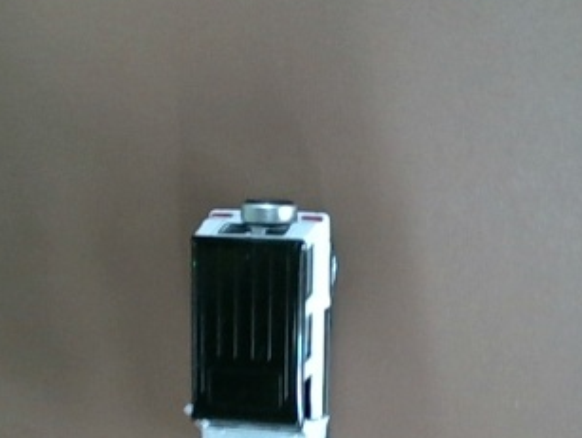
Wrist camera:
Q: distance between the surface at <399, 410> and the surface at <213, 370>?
8.7 centimeters.
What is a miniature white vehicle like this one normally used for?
Playing with or displaying
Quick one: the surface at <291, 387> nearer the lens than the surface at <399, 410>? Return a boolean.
True
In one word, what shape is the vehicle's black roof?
Rectangular
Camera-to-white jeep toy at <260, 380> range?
26.7 centimeters.
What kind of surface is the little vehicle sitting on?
It is on a plain, smooth brown surface.
